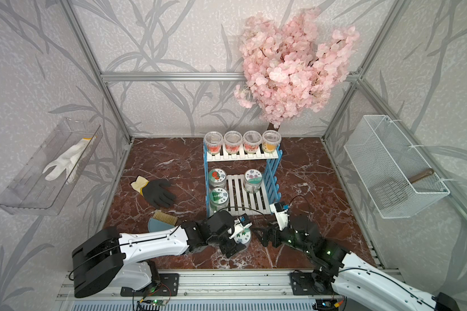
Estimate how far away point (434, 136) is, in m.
0.656
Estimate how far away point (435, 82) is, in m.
0.654
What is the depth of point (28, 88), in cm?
62.5
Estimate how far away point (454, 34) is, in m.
0.603
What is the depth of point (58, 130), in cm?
73.5
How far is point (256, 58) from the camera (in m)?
0.765
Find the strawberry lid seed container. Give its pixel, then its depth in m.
(217, 177), 0.931 m
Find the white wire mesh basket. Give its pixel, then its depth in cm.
(397, 179), 63.6 cm
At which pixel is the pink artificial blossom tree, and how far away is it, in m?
(290, 71), 0.654 m
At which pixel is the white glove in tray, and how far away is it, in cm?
(70, 162), 64.8 cm
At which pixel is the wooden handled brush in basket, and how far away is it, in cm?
(393, 191), 93.9 cm
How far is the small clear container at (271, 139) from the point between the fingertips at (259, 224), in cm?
33.0
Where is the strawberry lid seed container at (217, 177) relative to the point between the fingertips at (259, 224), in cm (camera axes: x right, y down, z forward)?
-16.1, -16.7, 13.8
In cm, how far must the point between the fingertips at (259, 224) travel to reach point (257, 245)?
11.0
